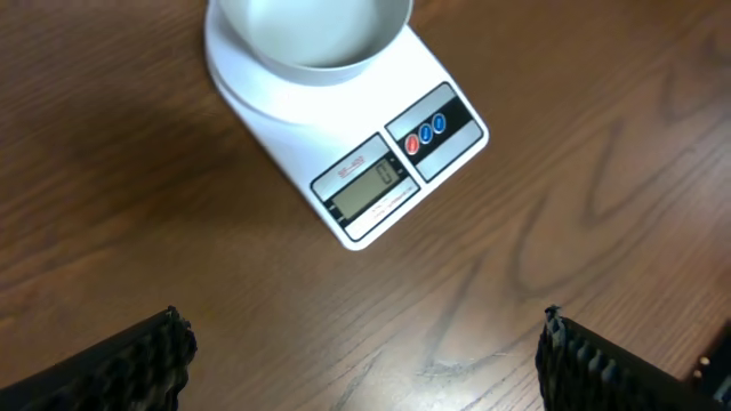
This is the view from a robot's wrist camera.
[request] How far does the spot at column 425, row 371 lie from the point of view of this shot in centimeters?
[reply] around 27.8 cm
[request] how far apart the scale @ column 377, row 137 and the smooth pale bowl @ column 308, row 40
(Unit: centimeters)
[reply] around 8.4 cm
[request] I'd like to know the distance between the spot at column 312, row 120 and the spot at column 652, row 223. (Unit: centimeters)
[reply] around 31.6 cm
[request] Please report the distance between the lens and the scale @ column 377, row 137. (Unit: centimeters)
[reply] around 28.0 cm
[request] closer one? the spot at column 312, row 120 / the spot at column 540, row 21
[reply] the spot at column 312, row 120
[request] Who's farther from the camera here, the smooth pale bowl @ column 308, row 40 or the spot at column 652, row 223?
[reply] the spot at column 652, row 223
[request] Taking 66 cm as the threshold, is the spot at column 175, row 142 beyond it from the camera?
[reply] no
